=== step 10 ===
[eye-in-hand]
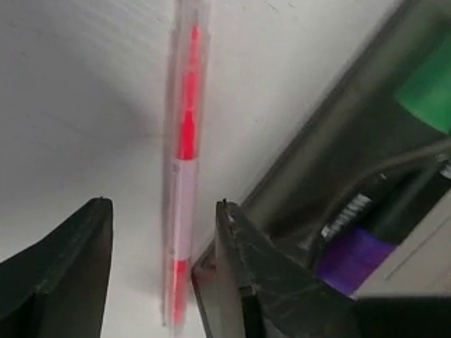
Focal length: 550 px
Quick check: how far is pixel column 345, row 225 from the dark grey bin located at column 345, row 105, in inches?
It's about 1.9 inches.
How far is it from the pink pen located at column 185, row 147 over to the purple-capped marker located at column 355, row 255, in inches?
Straight line: 3.4 inches.
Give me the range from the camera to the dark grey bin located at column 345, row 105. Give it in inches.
The depth is 7.7 inches.
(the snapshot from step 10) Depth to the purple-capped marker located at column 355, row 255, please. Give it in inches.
It's roughly 8.8 inches from the lens.
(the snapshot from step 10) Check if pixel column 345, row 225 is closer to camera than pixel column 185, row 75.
no
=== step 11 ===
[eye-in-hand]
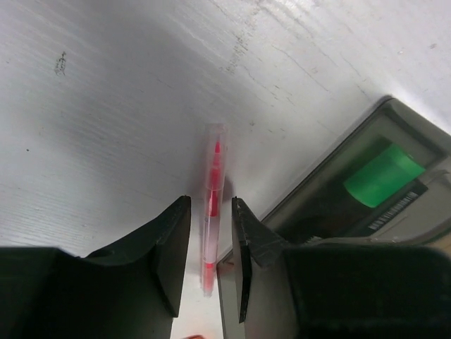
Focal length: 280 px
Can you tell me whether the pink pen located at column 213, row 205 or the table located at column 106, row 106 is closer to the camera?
That's the table.
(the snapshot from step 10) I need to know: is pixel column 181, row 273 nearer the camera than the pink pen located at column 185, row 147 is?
no
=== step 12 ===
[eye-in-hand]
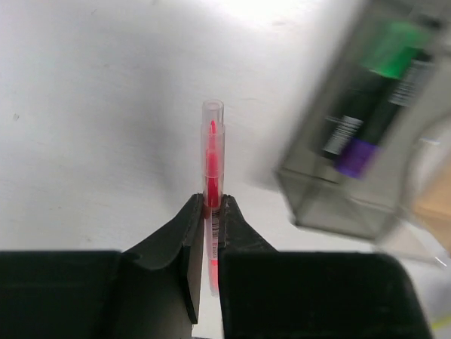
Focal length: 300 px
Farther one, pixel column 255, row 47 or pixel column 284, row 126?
My answer is pixel column 284, row 126.
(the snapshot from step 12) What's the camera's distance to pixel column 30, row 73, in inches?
About 7.6 inches.
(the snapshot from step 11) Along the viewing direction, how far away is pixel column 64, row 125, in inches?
I'd estimate 4.5 inches.
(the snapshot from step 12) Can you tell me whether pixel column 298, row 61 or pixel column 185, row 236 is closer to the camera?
Pretty sure it's pixel column 185, row 236.
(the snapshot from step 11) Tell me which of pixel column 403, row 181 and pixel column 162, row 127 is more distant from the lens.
Pixel column 403, row 181 is more distant.
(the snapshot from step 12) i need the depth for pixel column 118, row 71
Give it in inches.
Its depth is about 7.9 inches.
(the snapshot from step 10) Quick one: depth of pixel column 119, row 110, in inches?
I'd estimate 6.8 inches.
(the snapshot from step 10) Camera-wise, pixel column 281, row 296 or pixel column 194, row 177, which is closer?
Pretty sure it's pixel column 281, row 296.
